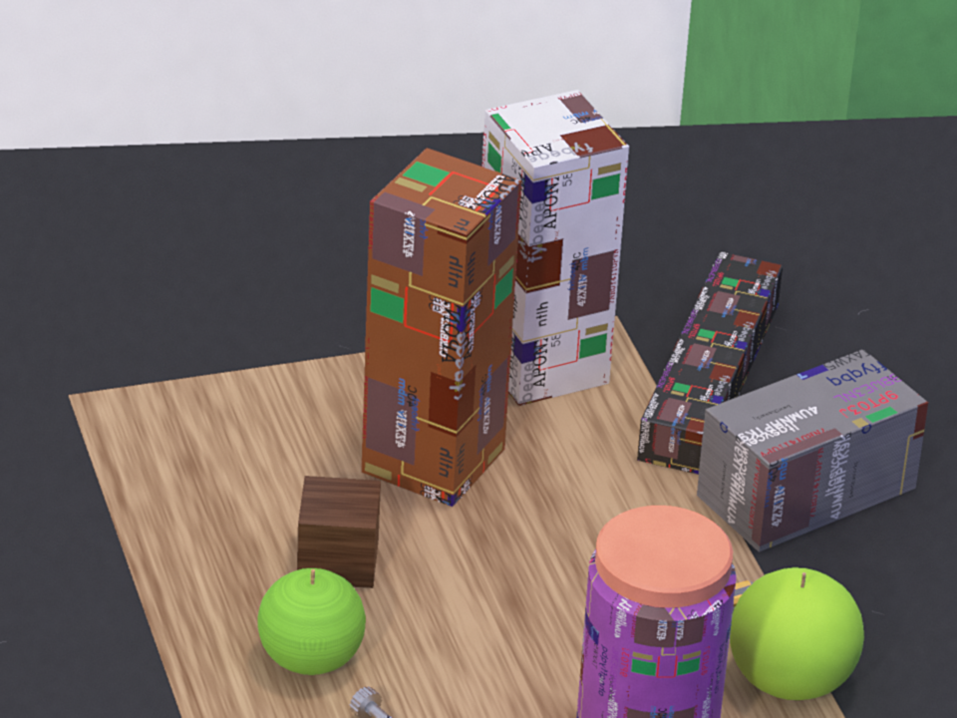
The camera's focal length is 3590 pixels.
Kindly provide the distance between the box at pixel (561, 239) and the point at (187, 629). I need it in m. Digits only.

0.37

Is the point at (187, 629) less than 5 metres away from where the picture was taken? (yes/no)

Yes

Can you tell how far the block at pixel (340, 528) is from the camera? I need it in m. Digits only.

2.25

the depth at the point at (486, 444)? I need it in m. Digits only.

2.37

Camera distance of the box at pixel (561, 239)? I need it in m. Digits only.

2.37

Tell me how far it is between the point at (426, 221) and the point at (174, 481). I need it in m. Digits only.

0.27

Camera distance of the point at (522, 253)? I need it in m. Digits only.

2.37

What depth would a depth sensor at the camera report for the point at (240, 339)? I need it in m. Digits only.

2.49

